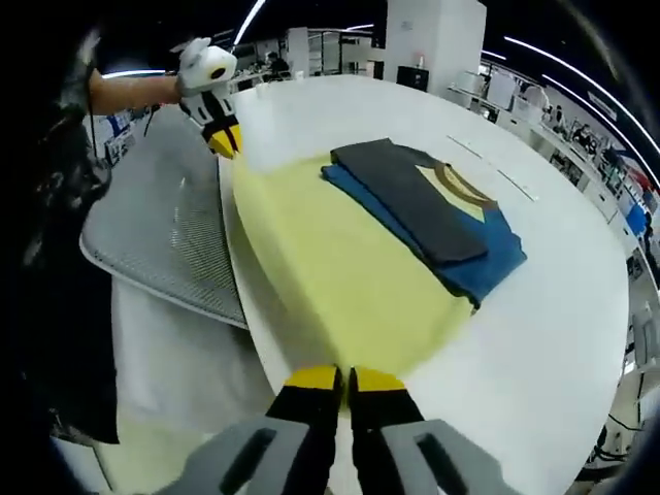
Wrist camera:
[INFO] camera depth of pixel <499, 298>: 7.9 inches
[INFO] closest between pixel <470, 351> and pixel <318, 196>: Pixel <470, 351>
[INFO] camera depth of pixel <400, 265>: 8.7 inches
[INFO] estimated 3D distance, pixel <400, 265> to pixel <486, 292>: 4.1 inches
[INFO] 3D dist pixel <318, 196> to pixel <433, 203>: 6.4 inches
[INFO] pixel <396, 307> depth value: 7.5 inches
